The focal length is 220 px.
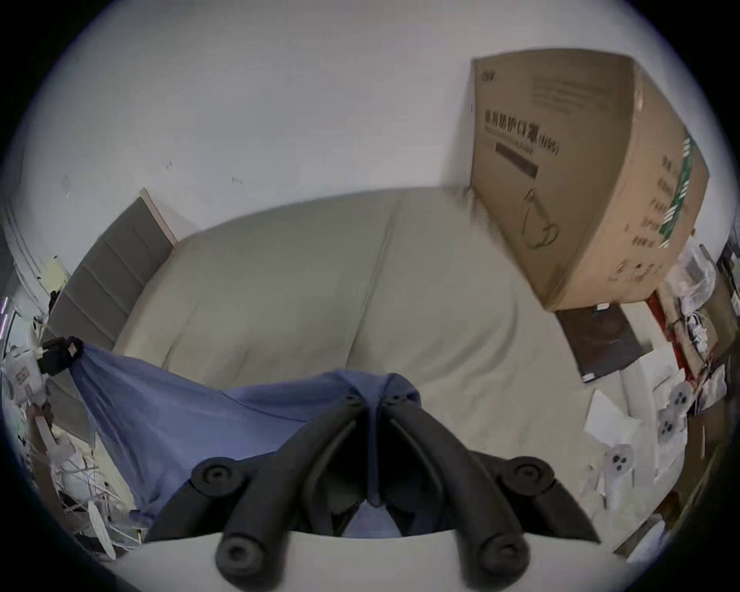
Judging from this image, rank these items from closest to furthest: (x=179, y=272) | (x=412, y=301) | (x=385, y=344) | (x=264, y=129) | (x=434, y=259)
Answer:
(x=385, y=344) → (x=412, y=301) → (x=434, y=259) → (x=264, y=129) → (x=179, y=272)

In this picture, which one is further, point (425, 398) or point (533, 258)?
point (533, 258)

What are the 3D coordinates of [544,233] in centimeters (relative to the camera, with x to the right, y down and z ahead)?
(36.1, -13.0, 34.6)

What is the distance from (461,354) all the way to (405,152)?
689 mm

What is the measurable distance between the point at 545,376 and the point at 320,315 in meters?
0.439

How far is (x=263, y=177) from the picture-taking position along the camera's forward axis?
717mm

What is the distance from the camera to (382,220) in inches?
24.22

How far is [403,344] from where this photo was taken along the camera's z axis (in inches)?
14.38

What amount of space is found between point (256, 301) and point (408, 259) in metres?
0.371

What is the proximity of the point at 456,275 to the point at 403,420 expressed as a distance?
0.421 meters

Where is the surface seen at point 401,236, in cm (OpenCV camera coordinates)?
(8.1, -15.7, 55.5)

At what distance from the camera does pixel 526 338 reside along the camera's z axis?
33.3 centimetres

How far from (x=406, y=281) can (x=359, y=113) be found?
0.591m

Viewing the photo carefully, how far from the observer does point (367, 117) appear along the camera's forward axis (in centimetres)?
56.8

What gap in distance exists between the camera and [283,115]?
53.9 centimetres

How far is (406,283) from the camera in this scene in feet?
1.481

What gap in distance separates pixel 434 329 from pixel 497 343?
11.8cm

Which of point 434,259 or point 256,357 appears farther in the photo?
point 434,259

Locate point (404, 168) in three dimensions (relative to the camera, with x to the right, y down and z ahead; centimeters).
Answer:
(12.8, -46.8, 70.9)

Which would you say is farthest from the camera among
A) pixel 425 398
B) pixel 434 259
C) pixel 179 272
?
pixel 179 272

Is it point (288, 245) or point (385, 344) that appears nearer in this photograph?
point (385, 344)

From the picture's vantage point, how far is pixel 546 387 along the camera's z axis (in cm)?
26.9

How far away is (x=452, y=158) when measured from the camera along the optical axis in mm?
665
